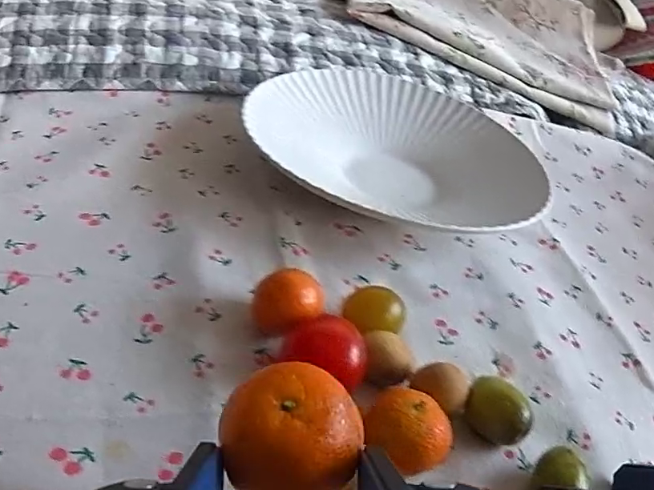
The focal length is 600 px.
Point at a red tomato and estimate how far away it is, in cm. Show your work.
Location: (328, 340)
Edge pixels: (291, 331), (366, 362)
Apparent size = sqrt((366 - 291)**2 + (362 - 331)**2) = 81 px
Actual size ~ 3.5 cm
Distance = focal length * actual size / apparent size = 600 * 3.5 / 81 = 25.9 cm
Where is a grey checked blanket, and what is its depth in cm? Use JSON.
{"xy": [20, 8], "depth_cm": 41.4}
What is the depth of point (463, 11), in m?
0.628
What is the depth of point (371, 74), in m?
0.460
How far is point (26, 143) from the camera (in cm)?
37.4
